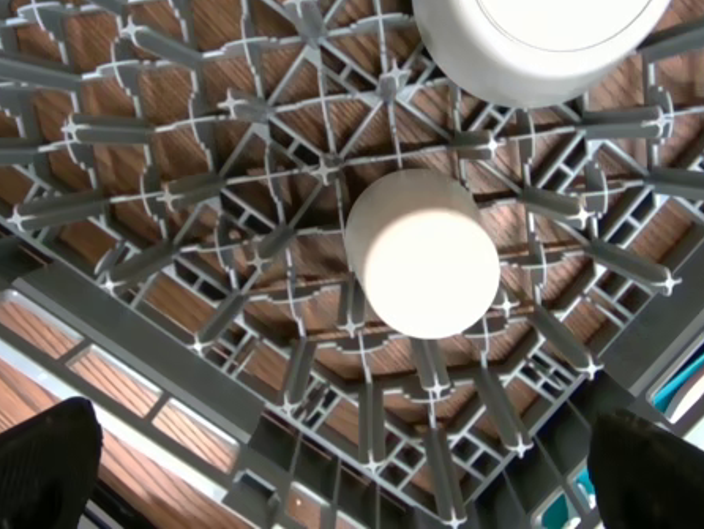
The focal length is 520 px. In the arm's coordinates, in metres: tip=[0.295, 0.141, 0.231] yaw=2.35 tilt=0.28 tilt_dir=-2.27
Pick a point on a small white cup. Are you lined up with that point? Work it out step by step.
Small white cup: at (420, 250)
Going straight down, the gripper lands at: (352, 271)
Error right in the picture ≈ 0.028 m
Error up in the picture ≈ 0.012 m
Picture right, in the arm's axes = (cos(yaw), sin(yaw)) = (cos(2.35), sin(2.35)) = (-0.703, 0.711)
Picture up, in the arm's axes = (-sin(yaw), cos(yaw)) = (-0.711, -0.703)
Move = error right * picture right + error up * picture up = 0.028 * (-0.703, 0.711) + 0.012 * (-0.711, -0.703) = (-0.028, 0.011) m
New position = tip + move = (0.295, 0.141) + (-0.028, 0.011) = (0.267, 0.152) m
Length of the move = sqrt((-0.028)^2 + 0.011^2) = 0.030 m
Lined up (within 0.02 m)? 0.030 >= 0.02, so no
